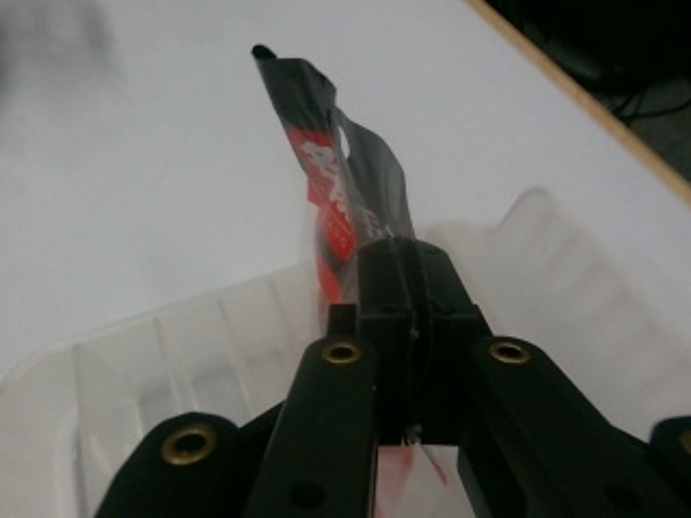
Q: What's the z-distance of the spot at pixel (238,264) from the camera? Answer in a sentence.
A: By my estimate, the spot at pixel (238,264) is 27.6 centimetres from the camera.
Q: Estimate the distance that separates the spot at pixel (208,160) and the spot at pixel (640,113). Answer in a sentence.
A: The distance of the spot at pixel (208,160) from the spot at pixel (640,113) is about 157.4 centimetres.
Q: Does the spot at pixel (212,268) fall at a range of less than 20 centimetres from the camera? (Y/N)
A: N
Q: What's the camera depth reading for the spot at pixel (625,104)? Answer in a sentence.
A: The distance between the lens and the spot at pixel (625,104) is 147.9 centimetres.
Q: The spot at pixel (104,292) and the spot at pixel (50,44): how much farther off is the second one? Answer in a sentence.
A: The front-to-back separation from the spot at pixel (104,292) back to the spot at pixel (50,44) is 13.7 centimetres.
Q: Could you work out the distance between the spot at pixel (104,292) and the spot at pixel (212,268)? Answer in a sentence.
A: Between the spot at pixel (104,292) and the spot at pixel (212,268), the distance is 6.0 centimetres.
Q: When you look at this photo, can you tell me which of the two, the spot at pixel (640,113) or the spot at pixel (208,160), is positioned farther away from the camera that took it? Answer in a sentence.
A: As for the spot at pixel (640,113) and the spot at pixel (208,160), the farther away is the spot at pixel (640,113).
